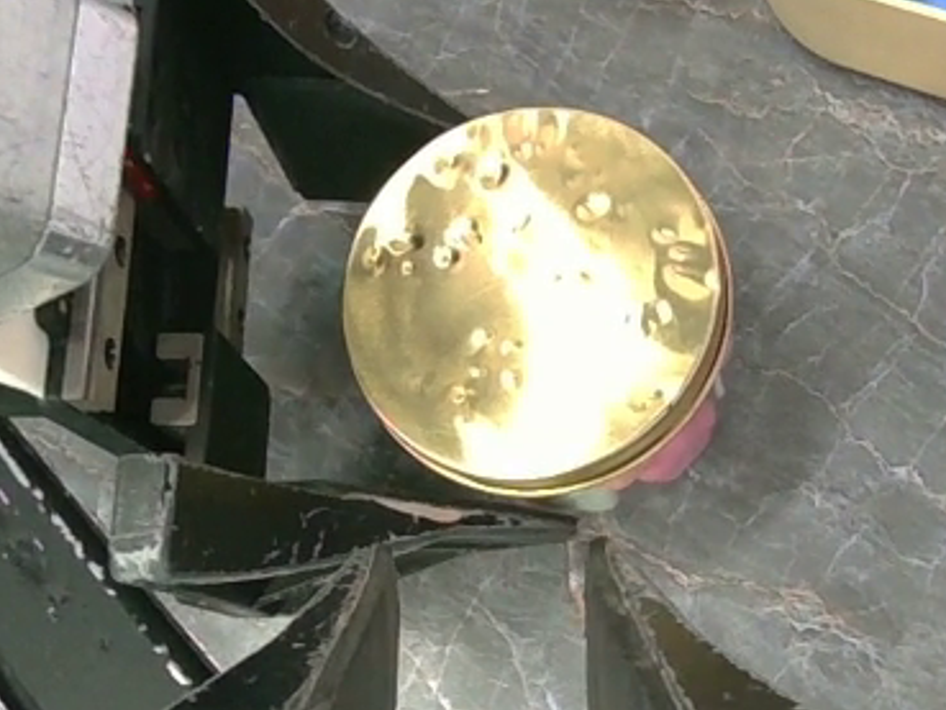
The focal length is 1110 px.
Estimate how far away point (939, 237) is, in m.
0.277
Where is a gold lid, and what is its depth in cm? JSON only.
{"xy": [534, 288], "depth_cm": 22.9}
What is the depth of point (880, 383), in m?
0.274
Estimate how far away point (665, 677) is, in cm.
9.9
